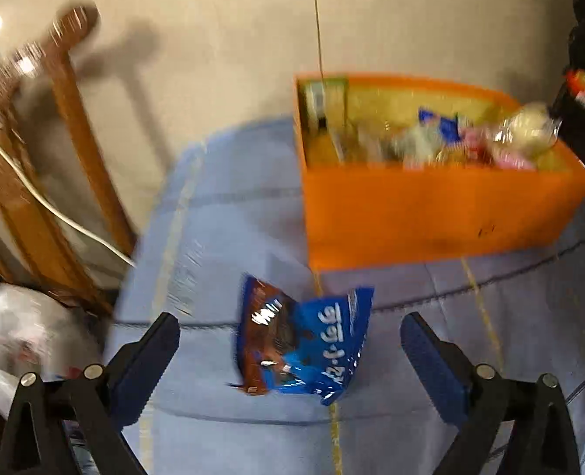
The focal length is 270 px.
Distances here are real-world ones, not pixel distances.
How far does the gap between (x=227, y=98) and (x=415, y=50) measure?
0.928 feet

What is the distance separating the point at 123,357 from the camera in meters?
0.07

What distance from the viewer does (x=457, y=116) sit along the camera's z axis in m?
0.29

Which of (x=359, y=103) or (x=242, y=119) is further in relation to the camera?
(x=242, y=119)

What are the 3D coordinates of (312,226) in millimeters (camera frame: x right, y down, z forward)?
(15, -9, 206)

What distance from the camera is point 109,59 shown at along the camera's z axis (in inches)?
10.97

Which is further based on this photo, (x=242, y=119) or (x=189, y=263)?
(x=242, y=119)

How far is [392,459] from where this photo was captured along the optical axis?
5.25 inches

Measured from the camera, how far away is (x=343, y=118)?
309 millimetres

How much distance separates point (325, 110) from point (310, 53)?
3.75 inches

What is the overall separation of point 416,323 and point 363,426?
0.412 ft

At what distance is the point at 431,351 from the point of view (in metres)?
0.08

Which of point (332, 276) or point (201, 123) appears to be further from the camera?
point (201, 123)

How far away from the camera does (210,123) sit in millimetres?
374

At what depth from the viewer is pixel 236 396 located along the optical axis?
0.559 feet

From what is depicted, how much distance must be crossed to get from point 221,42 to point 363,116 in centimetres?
22.1

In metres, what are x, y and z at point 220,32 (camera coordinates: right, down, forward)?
(-0.098, -0.283, 0.280)
